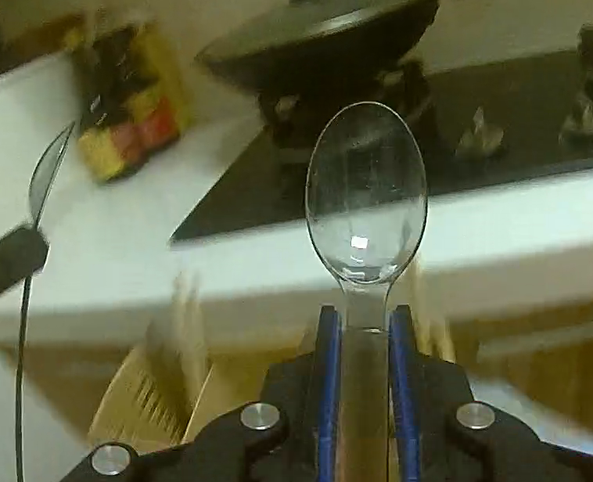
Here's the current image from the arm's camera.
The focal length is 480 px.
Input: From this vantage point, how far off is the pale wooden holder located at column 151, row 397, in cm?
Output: ~27.7 cm.
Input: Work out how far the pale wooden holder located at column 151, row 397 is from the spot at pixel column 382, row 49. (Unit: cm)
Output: ~40.8 cm.
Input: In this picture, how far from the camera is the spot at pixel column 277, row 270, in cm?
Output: ~37.3 cm.
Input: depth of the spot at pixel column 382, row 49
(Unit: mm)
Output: ~484 mm.
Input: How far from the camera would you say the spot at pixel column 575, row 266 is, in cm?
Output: ~28.0 cm.
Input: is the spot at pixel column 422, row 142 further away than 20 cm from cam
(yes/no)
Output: Yes.
